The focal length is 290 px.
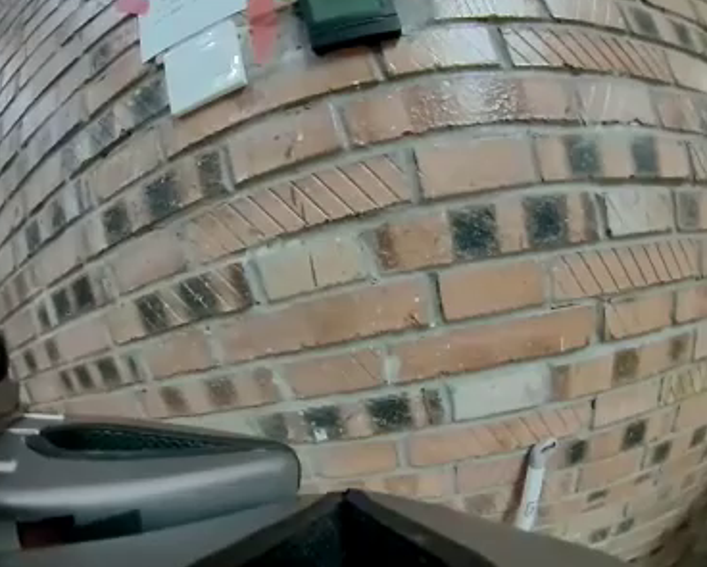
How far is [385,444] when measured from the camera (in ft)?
1.026

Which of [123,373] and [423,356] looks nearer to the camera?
[423,356]

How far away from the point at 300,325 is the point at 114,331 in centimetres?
27.3

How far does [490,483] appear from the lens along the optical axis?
306 mm

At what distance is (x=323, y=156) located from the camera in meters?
0.280

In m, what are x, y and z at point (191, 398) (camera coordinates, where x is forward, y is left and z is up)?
(0.331, 0.216, -0.143)

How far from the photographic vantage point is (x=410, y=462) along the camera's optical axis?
1.027 feet

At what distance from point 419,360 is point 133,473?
0.277 metres

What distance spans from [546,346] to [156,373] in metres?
0.485

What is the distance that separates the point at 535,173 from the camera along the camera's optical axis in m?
0.262

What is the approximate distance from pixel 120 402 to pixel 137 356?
4.10 inches

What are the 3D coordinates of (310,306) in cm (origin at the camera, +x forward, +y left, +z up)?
(30.0, 4.5, -2.3)

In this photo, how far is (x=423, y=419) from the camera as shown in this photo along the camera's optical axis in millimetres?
304

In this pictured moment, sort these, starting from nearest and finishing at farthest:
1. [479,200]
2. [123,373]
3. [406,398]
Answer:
[479,200], [406,398], [123,373]

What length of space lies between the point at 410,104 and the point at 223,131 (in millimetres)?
186

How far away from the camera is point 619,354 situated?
0.889 ft

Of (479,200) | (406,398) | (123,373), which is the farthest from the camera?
(123,373)

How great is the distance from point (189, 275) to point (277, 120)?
0.622 ft

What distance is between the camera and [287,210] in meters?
0.290

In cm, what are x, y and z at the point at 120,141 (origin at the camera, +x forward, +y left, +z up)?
(29.6, 27.8, 18.7)

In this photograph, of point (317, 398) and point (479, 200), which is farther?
point (317, 398)

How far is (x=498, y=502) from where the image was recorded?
309mm
